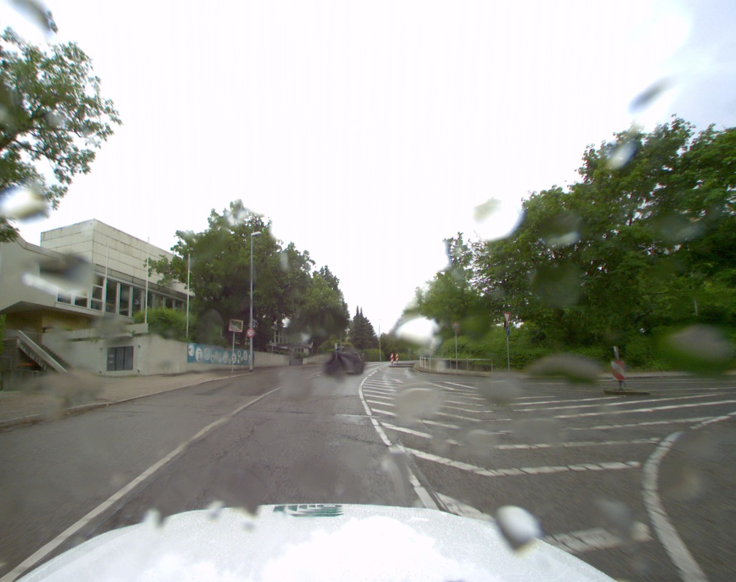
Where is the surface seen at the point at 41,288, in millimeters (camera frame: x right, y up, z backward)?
(-23573, 341, -27191)

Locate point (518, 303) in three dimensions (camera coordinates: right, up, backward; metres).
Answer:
(8.73, -0.91, -27.20)

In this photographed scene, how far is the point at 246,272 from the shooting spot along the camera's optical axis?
3590cm

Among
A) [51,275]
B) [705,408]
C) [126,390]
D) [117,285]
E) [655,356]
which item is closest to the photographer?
[705,408]

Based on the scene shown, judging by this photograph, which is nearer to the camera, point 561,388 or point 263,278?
point 561,388

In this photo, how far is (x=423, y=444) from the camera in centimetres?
634

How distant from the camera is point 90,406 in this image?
33.6ft

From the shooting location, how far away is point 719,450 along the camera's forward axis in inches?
250

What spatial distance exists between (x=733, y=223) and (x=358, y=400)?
24.7 metres

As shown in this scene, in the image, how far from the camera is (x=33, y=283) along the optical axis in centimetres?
2670

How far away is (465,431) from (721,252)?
28436 mm

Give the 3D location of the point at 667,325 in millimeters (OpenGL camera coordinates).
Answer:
(15669, -1998, -25382)

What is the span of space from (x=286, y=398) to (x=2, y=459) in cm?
860

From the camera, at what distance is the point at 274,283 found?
34.1 m

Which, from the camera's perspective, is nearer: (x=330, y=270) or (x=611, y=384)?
(x=611, y=384)

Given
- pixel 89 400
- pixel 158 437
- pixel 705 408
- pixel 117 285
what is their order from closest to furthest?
pixel 158 437 → pixel 705 408 → pixel 89 400 → pixel 117 285

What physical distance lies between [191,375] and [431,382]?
552 inches

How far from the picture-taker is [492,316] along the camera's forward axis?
3656 centimetres

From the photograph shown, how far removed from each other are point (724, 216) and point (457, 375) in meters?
15.0

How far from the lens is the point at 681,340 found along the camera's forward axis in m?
25.9

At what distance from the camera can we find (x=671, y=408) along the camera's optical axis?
10.1 m

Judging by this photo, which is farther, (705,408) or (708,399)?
(708,399)

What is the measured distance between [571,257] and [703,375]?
9732mm
